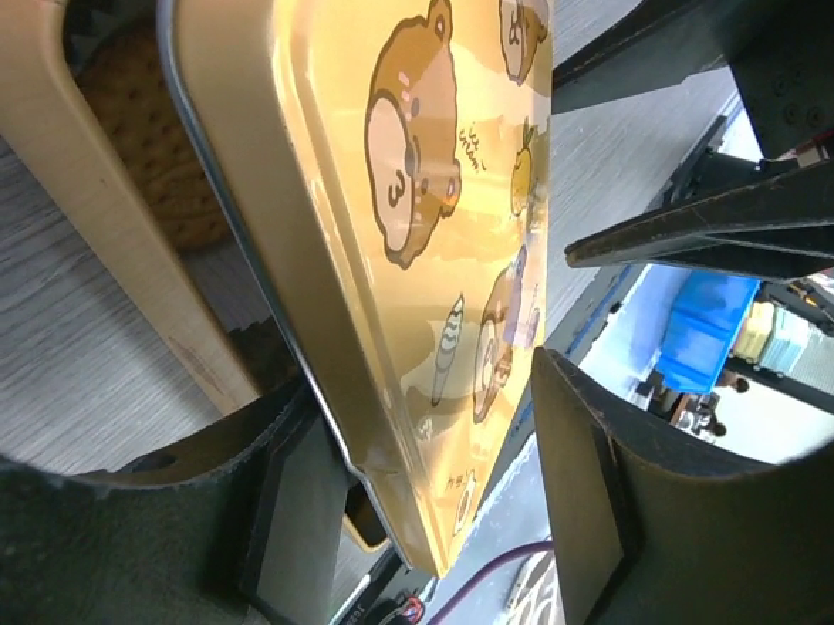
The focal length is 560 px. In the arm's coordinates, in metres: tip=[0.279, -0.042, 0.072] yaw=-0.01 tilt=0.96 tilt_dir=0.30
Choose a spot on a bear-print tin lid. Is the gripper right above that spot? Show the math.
Bear-print tin lid: pixel (412, 156)
Going straight down, the gripper lands at: (285, 276)
Gap right in the picture ≈ -0.024 m, after correcting for the viewing angle (in raw pixels, the point is right of the landing spot)
Gap up in the picture ≈ 0.066 m
Picture right, in the arm's axes = (cos(yaw), sin(yaw)) = (cos(-0.01), sin(-0.01)) = (1.000, -0.010)
Picture up, in the arm's axes = (-sin(yaw), cos(yaw)) = (0.010, 1.000)
Move = gap right * picture right + gap up * picture up = -0.024 * (1.000, -0.010) + 0.066 * (0.010, 1.000) = (-0.023, 0.066) m
Target = tip + move = (0.279, -0.042) + (-0.023, 0.066) = (0.256, 0.024) m
Length of the move = sqrt((-0.023)^2 + 0.066^2) = 0.070 m
Lined up (within 0.02 m)? 0.070 >= 0.02, so no
